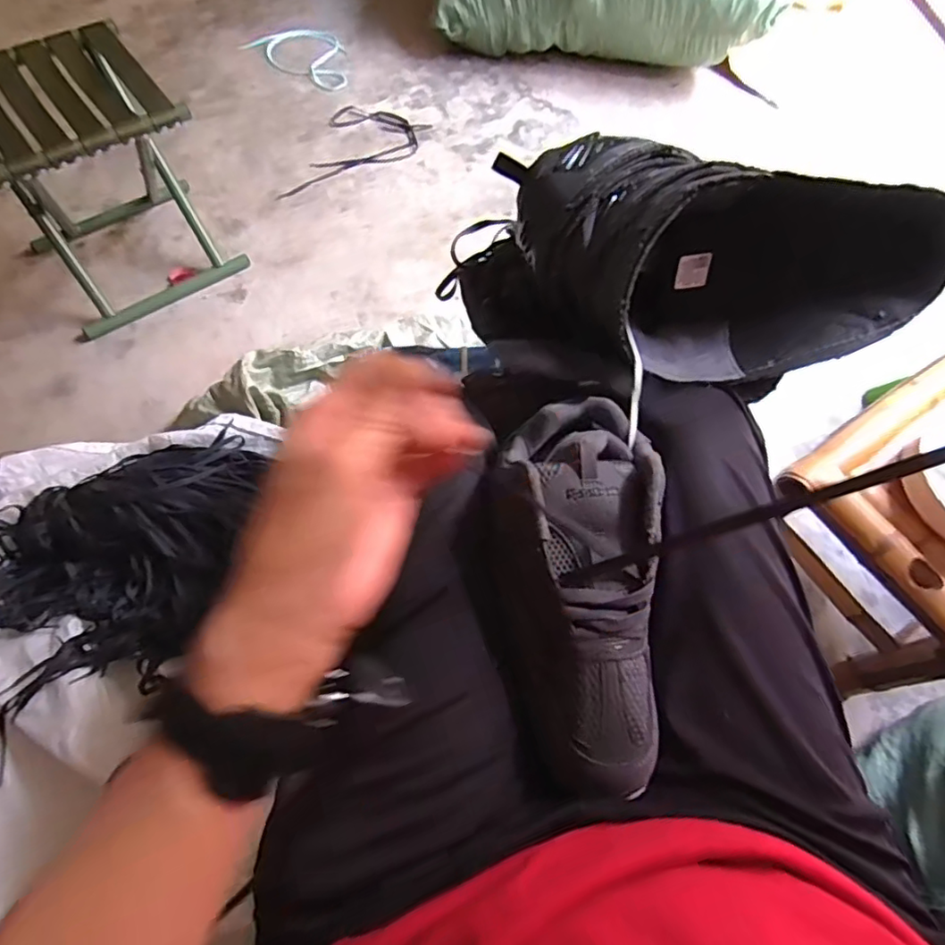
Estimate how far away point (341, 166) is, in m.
1.211
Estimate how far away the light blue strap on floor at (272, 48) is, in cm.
136.8
